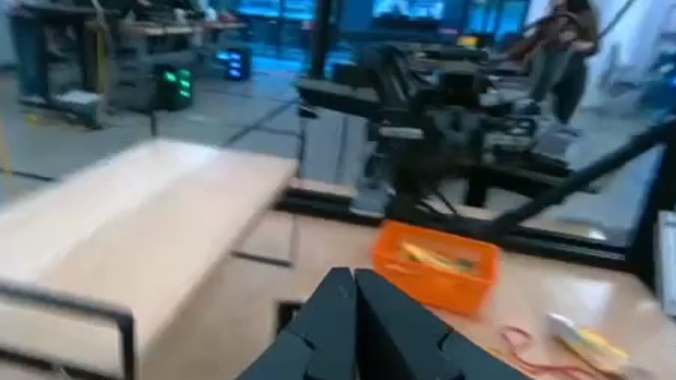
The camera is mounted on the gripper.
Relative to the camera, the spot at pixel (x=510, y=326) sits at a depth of 58.0 cm.
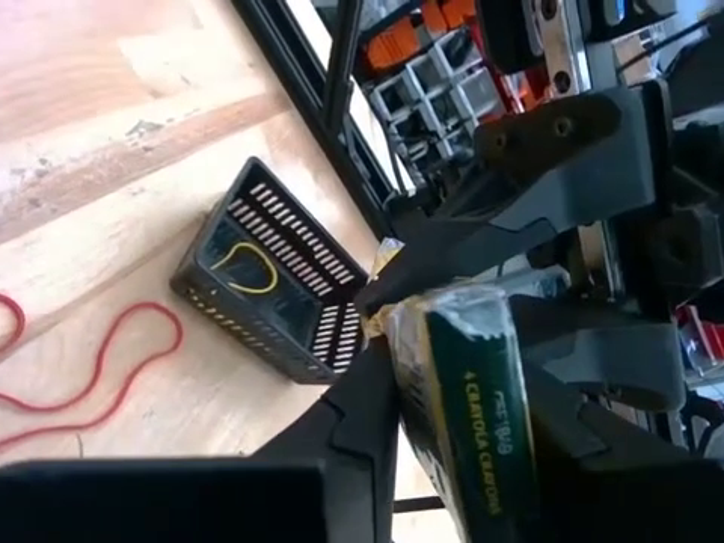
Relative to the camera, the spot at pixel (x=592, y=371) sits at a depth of 13.1 cm.
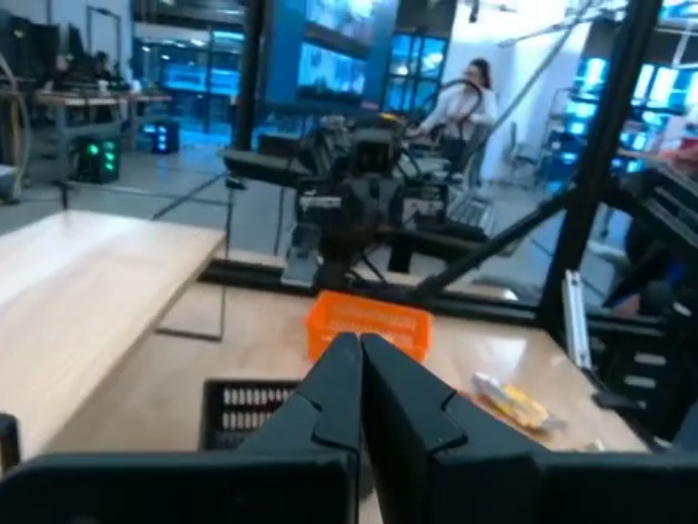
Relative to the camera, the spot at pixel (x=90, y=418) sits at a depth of 42.3 cm.
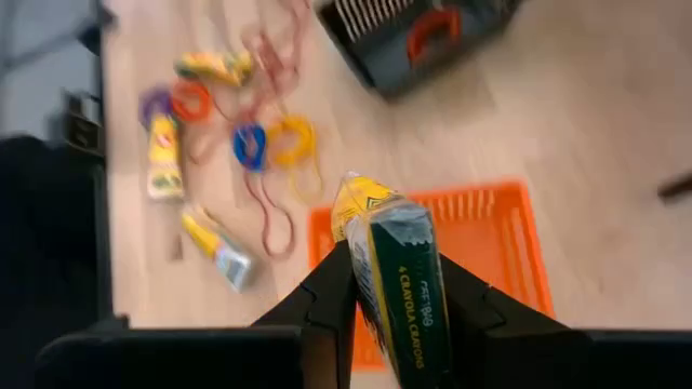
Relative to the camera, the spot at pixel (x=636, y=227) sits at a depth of 24.8 cm.
